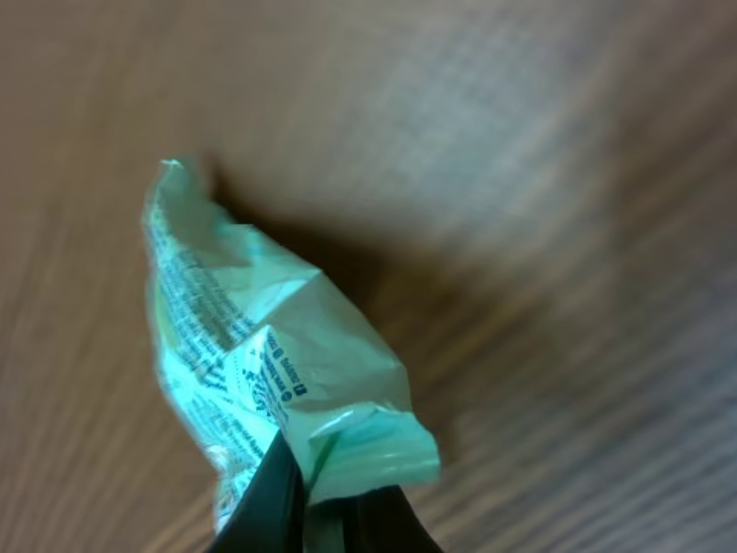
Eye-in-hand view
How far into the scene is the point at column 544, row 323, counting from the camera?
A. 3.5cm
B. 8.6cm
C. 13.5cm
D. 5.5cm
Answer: C
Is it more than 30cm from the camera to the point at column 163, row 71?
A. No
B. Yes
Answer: A
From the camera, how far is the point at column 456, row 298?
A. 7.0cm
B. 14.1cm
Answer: B
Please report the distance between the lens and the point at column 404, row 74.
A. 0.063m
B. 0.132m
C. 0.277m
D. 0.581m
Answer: B
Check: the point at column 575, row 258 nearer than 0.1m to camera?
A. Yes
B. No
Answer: B
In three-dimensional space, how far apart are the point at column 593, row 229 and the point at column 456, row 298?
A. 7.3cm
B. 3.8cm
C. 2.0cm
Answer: B
